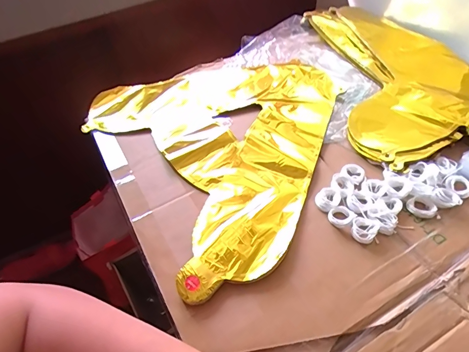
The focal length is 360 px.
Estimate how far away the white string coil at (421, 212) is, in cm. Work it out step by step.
Edge pixels: (406, 207), (437, 207)
True size ≈ 3.5 cm
Size in the image = 437 - 406 = 31 px
Depth = focal length * true size / size in the image = 360 * 3.5 / 31 = 40.6 cm
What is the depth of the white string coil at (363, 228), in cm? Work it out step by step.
Edge pixels: (351, 227), (377, 233)
True size ≈ 2.9 cm
Size in the image = sqrt((377 - 351)^2 + (233 - 227)^2) = 27 px
Depth = focal length * true size / size in the image = 360 * 2.9 / 27 = 38.7 cm
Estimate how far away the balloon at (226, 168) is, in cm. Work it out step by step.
Edge pixels: (81, 127), (327, 127)
True size ≈ 34.7 cm
Size in the image = 327 - 81 = 246 px
Depth = focal length * true size / size in the image = 360 * 34.7 / 246 = 50.8 cm
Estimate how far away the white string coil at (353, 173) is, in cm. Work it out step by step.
Edge pixels: (343, 166), (363, 180)
True size ≈ 2.9 cm
Size in the image = sqrt((363 - 343)^2 + (180 - 166)^2) = 24 px
Depth = focal length * true size / size in the image = 360 * 2.9 / 24 = 43.5 cm
